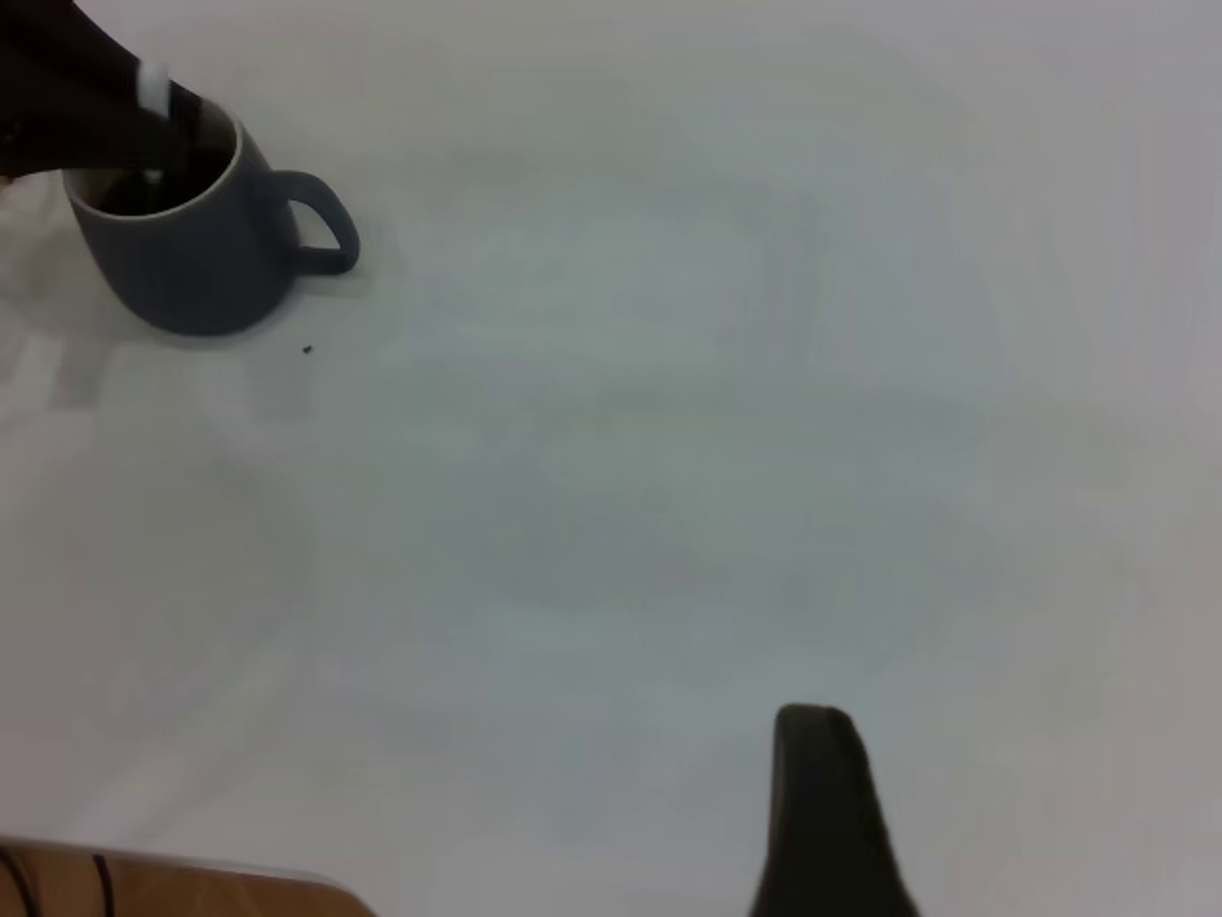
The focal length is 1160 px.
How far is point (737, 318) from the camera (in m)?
0.591
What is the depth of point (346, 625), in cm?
51.2
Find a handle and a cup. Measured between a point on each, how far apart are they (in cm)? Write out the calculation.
Handle: at (308, 190), depth ≈ 56.2 cm
Cup: at (205, 266), depth ≈ 54.3 cm
Difference across the image ≈ 5.9 cm
Depth difference = 56.2 − 54.3 = 1.9 cm
Total distance = √(difference across the image² + depth difference²) = √(5.9² + 1.9²) = 6.2 cm
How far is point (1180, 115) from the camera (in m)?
0.656
